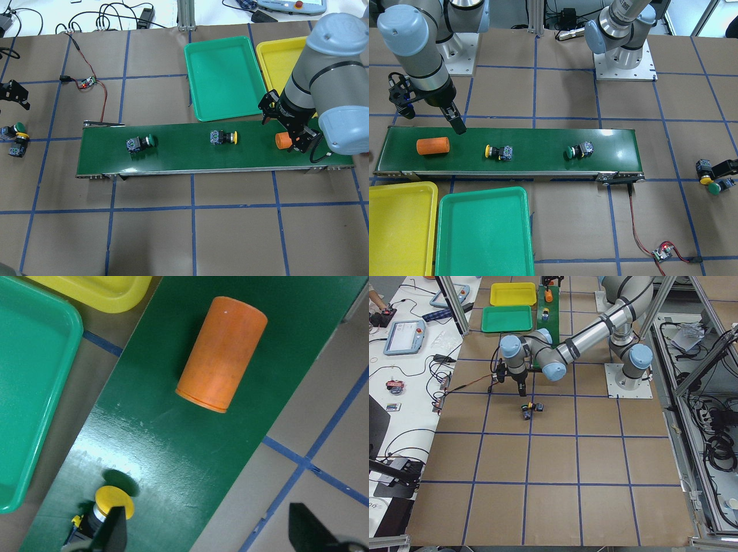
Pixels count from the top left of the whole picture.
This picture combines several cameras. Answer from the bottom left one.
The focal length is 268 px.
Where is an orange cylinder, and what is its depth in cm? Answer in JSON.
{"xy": [222, 353], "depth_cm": 20.2}
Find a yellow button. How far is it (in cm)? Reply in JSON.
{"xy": [110, 498], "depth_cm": 25.0}
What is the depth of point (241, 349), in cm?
20.3
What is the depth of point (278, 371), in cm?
23.8
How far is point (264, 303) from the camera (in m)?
0.228
